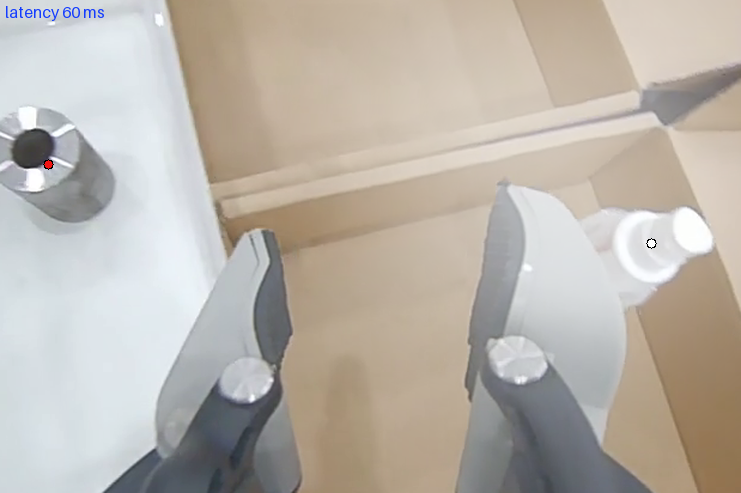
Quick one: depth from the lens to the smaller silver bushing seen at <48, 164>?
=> Around 237 millimetres.
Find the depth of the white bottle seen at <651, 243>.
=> Around 191 millimetres.
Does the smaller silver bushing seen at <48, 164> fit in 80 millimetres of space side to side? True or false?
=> True.
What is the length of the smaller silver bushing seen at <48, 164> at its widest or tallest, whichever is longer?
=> Around 58 millimetres.
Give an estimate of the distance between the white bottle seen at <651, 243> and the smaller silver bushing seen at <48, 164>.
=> Around 241 millimetres.
